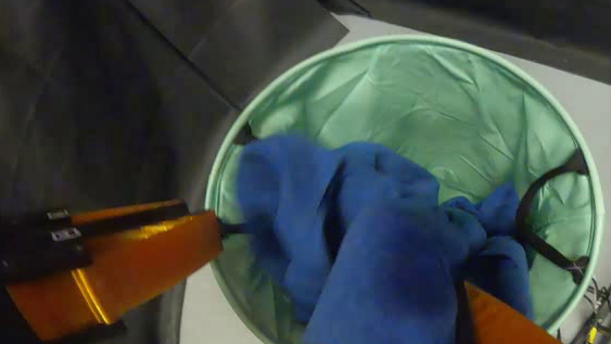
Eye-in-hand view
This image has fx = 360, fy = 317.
The estimated depth of the point at (489, 110) from the camera is 12.5 in.
Between the point at (230, 111) and the point at (349, 122), the distance is 18.9 in.
Straight-line distance, the point at (489, 110) to the point at (147, 77): 25.6 in.
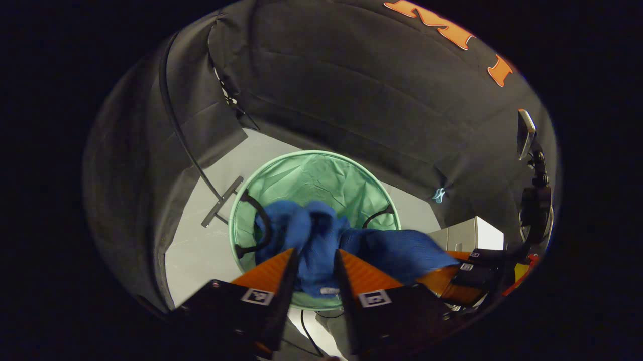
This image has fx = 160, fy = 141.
The estimated depth of the point at (236, 121) from the camera is 26.7 in.
Between the point at (217, 230) and the point at (405, 178), the distance is 40.7 in.
Straight-line distance, the point at (254, 131) to the point at (398, 166): 32.7 in.
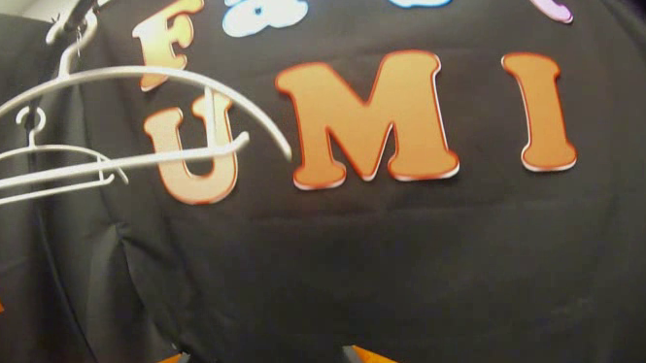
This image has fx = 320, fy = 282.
The estimated depth of the point at (256, 60) from the camera is 27.6 in.
Between the point at (24, 246) and the point at (452, 108), the distance is 41.4 in.
Straight-line distance, the point at (190, 196) to the point at (221, 299): 14.5 in.
